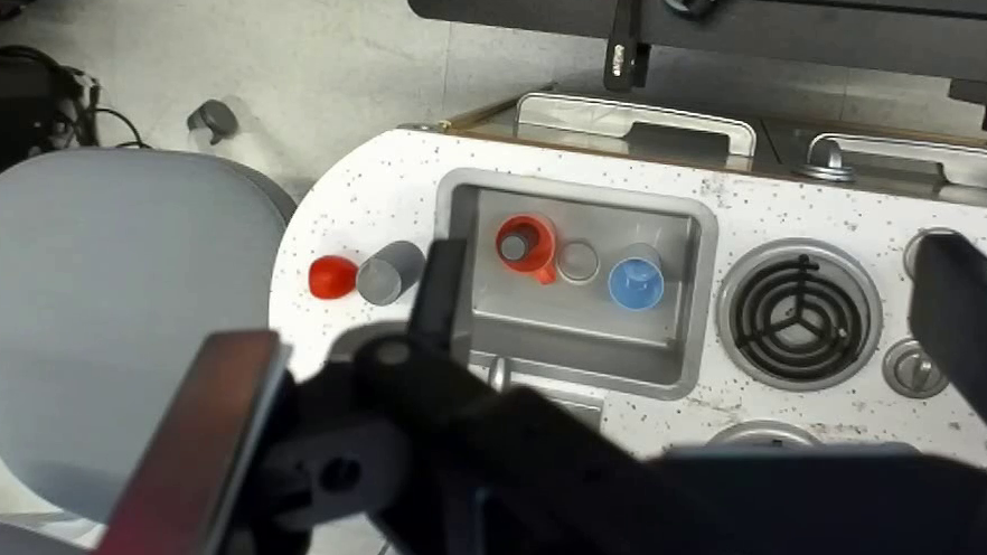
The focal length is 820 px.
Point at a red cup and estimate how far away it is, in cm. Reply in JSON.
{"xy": [544, 245], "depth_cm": 74.7}
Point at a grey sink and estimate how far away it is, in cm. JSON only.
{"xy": [567, 337], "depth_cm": 79.7}
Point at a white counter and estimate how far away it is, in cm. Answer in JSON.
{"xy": [781, 209], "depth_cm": 68.0}
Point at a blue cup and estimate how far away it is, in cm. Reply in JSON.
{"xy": [636, 283], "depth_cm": 71.0}
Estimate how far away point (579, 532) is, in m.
0.077
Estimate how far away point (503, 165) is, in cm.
74.2
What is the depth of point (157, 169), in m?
0.963
